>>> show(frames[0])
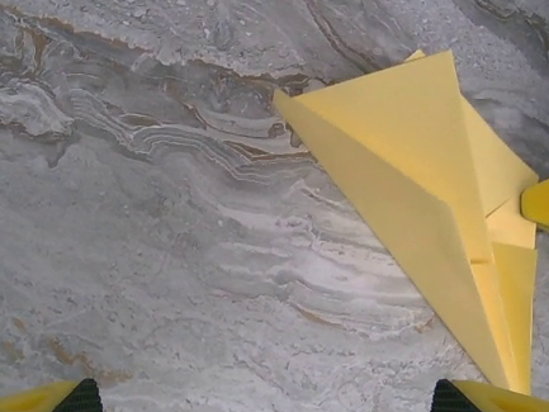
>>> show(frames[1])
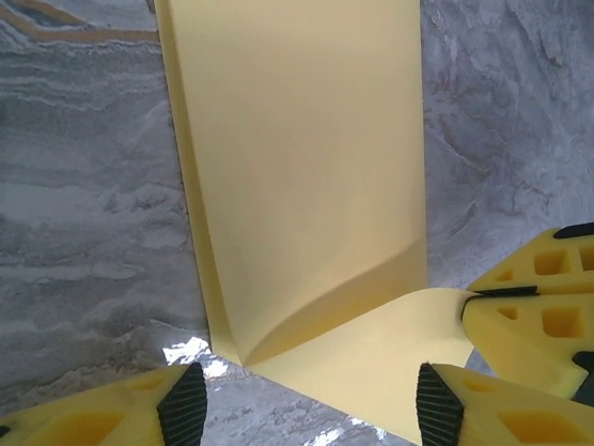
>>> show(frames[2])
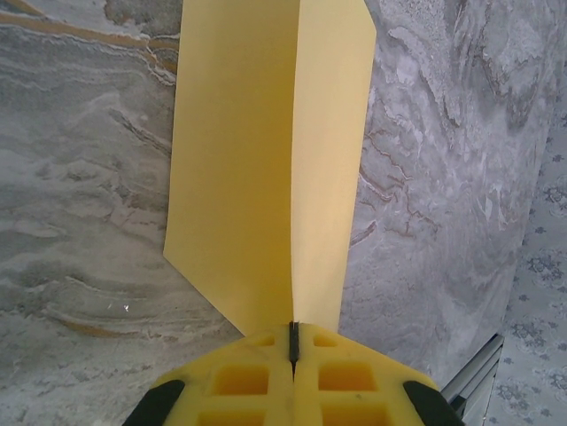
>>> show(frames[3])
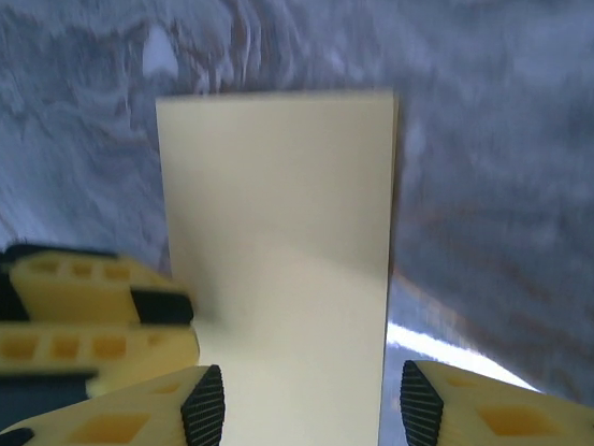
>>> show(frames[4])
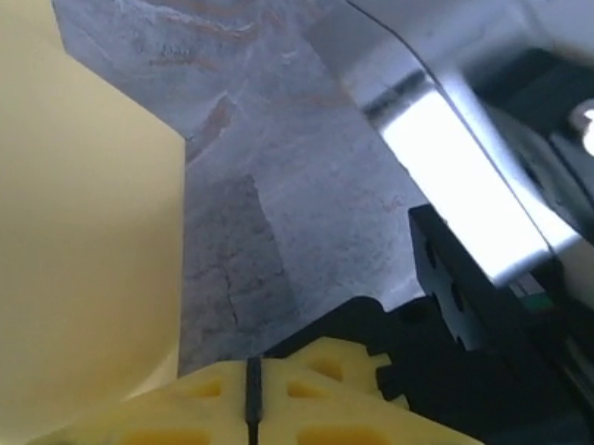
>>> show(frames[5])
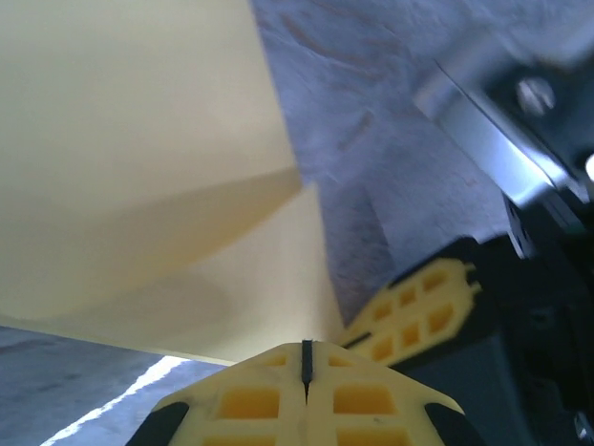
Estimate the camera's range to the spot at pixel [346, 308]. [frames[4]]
12.9 centimeters

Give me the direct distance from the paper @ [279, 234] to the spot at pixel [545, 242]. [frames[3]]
7.5 centimeters

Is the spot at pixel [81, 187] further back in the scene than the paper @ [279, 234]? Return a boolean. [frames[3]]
True

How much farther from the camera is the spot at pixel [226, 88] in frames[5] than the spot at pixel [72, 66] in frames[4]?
2.0 centimeters

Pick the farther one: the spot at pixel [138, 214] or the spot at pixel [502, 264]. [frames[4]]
The spot at pixel [138, 214]

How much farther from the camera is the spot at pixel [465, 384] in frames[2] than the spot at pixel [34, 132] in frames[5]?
35.6 centimeters

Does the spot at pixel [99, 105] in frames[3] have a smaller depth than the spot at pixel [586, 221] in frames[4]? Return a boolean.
False

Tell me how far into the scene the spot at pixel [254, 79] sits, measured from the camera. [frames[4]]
13.5 centimeters

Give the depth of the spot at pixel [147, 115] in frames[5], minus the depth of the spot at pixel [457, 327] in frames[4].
-2.3 centimeters

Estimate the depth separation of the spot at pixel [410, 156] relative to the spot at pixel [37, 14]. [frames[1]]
7.8 centimeters

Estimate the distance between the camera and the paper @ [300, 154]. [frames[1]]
11.8 centimeters

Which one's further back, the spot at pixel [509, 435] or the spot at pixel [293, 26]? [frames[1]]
The spot at pixel [293, 26]

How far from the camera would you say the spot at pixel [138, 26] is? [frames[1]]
8.6 centimeters

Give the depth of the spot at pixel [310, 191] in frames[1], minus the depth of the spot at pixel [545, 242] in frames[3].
3.3 centimeters

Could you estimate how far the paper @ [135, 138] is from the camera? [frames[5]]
10.2 centimeters

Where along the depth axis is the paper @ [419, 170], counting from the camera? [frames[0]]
24.0 centimeters

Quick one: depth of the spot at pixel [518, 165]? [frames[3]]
9.0 centimeters

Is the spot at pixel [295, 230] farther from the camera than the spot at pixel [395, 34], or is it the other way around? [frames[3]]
The spot at pixel [295, 230]

